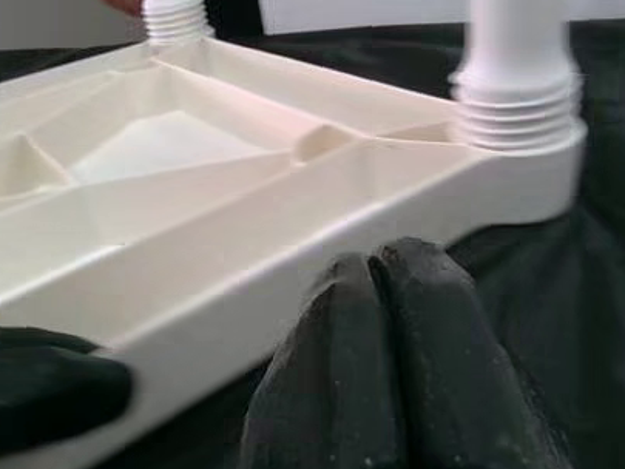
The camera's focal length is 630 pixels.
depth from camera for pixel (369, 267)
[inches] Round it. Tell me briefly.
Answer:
Pixel (369, 267) sits 3 inches from the camera.
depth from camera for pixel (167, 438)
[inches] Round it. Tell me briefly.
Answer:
Pixel (167, 438) sits 7 inches from the camera.
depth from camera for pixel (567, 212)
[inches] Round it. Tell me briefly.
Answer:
Pixel (567, 212) sits 10 inches from the camera.
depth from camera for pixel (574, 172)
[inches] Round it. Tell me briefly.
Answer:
Pixel (574, 172) sits 10 inches from the camera.
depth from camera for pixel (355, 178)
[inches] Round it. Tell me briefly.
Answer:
Pixel (355, 178) sits 10 inches from the camera.
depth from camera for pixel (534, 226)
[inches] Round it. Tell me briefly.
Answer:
Pixel (534, 226) sits 10 inches from the camera.
